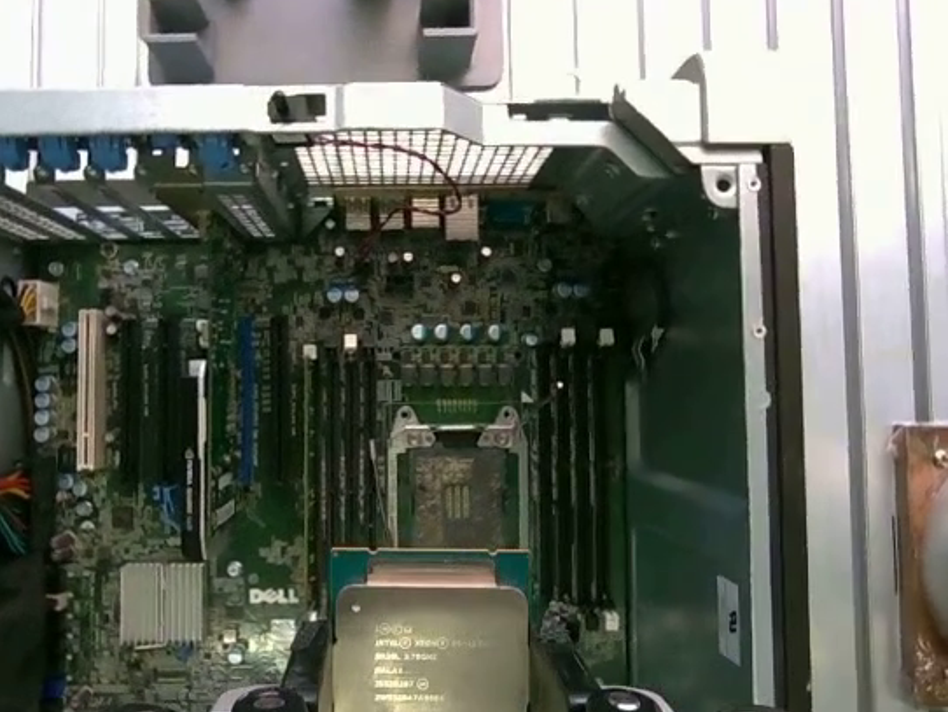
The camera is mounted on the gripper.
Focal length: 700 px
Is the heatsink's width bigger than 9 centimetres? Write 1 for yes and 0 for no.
0
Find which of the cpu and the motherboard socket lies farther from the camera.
The more distant is the motherboard socket.
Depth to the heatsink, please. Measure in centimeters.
36 centimetres.
